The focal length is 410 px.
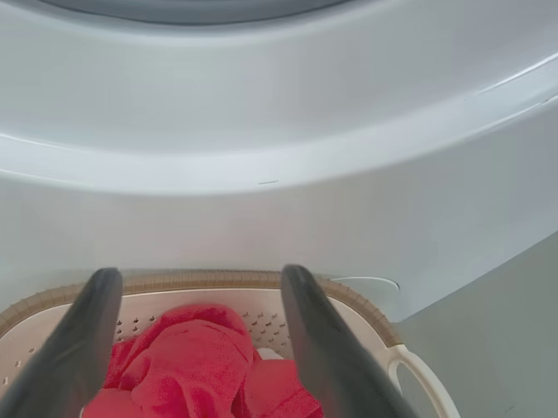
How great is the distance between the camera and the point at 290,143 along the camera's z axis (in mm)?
209

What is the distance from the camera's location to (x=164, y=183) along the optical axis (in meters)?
0.206

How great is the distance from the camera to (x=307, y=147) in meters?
0.210

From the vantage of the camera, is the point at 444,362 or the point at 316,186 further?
the point at 444,362

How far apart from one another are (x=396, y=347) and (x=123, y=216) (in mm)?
187

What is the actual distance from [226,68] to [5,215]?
146 mm

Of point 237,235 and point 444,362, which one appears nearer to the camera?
point 237,235

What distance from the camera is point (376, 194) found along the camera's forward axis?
0.239m

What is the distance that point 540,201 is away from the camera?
0.277 m

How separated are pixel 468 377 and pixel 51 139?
46.2cm

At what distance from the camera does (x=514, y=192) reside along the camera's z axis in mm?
262

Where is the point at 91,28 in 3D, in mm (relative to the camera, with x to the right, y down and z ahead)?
(-72, -71, 146)

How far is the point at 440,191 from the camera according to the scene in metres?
0.246

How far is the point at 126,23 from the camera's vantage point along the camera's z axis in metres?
0.148

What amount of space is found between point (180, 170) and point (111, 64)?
64 mm

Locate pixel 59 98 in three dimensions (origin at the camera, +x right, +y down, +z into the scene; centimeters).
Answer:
(-9.8, -5.1, 16.8)

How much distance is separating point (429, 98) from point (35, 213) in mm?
207

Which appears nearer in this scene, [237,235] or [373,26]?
[373,26]

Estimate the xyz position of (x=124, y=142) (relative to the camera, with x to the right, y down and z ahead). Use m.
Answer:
(-0.077, -0.034, 0.194)

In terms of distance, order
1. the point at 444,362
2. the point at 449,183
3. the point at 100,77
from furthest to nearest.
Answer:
the point at 444,362 > the point at 449,183 > the point at 100,77

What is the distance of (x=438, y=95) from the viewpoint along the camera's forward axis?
19.7 centimetres

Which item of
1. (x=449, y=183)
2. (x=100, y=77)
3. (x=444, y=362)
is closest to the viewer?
(x=100, y=77)

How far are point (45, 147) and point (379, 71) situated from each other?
16.0 centimetres
